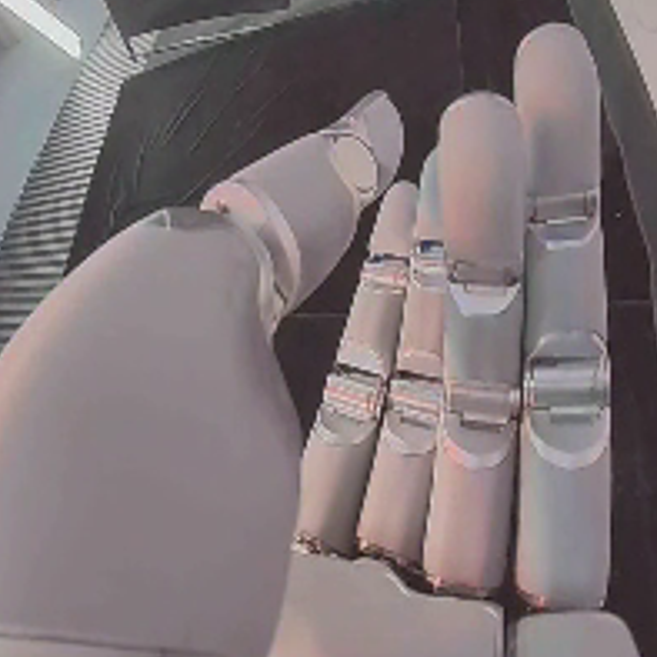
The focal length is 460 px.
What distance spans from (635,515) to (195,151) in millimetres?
1084

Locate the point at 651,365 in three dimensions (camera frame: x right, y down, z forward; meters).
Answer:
(0.527, 0.054, 0.636)

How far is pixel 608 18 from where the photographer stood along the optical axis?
0.959 ft

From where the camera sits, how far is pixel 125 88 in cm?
126.8

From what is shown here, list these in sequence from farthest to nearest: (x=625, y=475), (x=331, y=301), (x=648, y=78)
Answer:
(x=331, y=301) → (x=625, y=475) → (x=648, y=78)

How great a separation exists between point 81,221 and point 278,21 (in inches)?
28.37

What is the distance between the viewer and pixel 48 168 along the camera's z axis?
50.28 inches

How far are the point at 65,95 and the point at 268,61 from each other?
949 mm

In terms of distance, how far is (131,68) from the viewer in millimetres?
1325

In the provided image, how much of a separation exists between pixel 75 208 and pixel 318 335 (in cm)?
86.2

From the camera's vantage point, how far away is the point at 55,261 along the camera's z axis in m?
1.085

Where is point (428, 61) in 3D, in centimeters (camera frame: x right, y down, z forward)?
(23.9, -48.3, 94.6)

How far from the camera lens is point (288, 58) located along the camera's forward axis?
1.078 m

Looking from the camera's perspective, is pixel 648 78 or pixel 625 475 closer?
pixel 648 78

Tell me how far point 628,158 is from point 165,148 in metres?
1.067

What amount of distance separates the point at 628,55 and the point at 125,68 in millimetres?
1558

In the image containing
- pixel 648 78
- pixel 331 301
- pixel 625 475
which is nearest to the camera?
pixel 648 78

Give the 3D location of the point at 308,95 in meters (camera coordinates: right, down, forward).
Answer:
(-0.040, -0.443, 1.005)

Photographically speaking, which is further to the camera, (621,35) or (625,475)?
(625,475)

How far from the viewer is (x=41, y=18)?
1.316 meters

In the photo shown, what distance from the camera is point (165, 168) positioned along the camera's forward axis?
1.058 meters

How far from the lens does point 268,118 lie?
101.3cm
